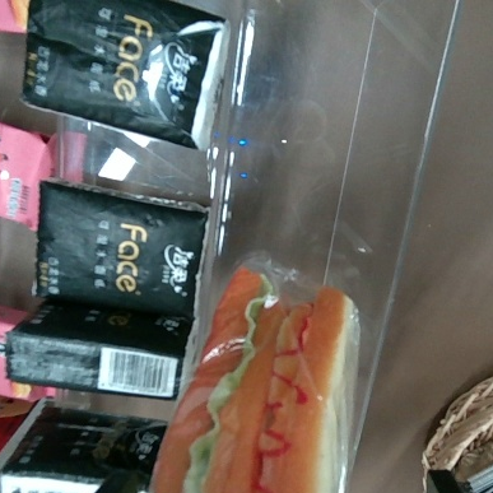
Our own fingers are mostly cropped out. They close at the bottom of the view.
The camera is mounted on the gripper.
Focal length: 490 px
Question: Which way should you move, and how far in each direction, so you point directly at the sandwich at (266, 433)?
Answer: left: 0.004 m and up: 0.020 m

